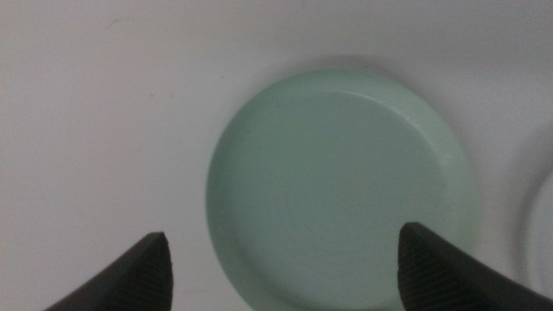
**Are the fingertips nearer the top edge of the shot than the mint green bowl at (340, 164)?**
no

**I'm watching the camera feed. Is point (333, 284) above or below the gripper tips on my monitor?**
below

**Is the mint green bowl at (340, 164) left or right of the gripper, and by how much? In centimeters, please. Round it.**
right 4 cm

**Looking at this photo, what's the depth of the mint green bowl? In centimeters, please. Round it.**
approximately 28 cm

